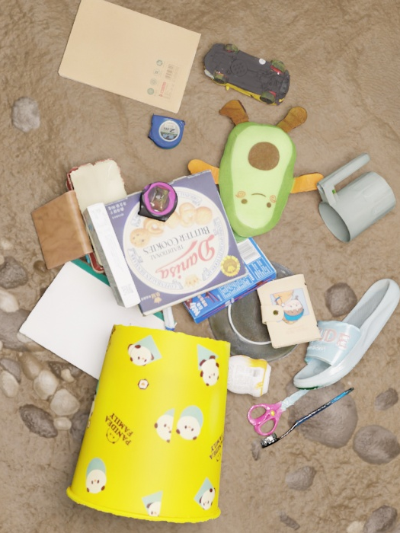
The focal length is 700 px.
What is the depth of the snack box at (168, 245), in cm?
109.2
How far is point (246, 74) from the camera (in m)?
1.169
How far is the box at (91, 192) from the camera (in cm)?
111.8
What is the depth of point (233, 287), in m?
1.144
